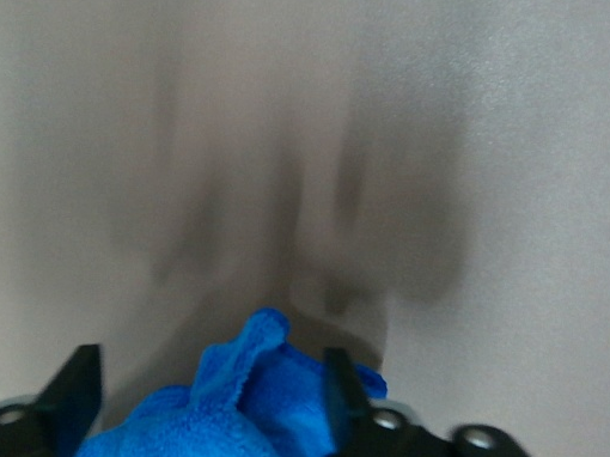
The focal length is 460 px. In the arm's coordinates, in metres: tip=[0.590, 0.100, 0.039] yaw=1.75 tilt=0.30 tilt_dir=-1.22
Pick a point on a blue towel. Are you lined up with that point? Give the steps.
Blue towel: pixel (189, 438)
Going straight down, the gripper lands at: (216, 364)
Offset right in the picture ≈ 0.003 m
Offset up in the picture ≈ -0.007 m
Picture right, in the arm's axes = (cos(yaw), sin(yaw)) = (cos(1.75), sin(1.75)) = (-0.178, 0.984)
Picture up, in the arm's axes = (-sin(yaw), cos(yaw)) = (-0.984, -0.178)
Move = offset right × picture right + offset up × picture up = 0.003 × (-0.178, 0.984) + (-0.007) × (-0.984, -0.178) = (0.006, 0.004) m
New position = tip + move = (0.590, 0.100) + (0.006, 0.004) = (0.596, 0.104) m
Length of the move = √(0.006² + 0.004²) = 0.007 m
Lined up (within 0.02 m)? 0.007 < 0.02, so yes
